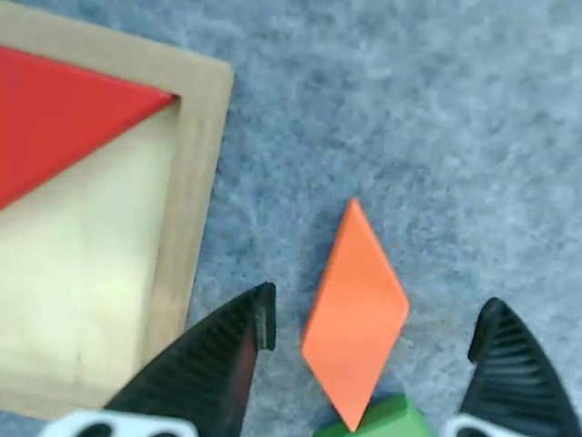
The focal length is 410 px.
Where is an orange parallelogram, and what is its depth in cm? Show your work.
Position in the image: (356, 313)
Edge pixels: (315, 302), (400, 331)
Span in the image = sqrt((400 - 315)^2 + (331 - 302)^2) = 90 px
Actual span ≈ 2.6 cm
Distance from the camera = focal length * actual span / span in the image = 410 * 2.6 / 90 = 11.8 cm
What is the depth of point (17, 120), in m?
0.103
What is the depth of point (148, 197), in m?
0.114
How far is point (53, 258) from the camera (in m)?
0.122
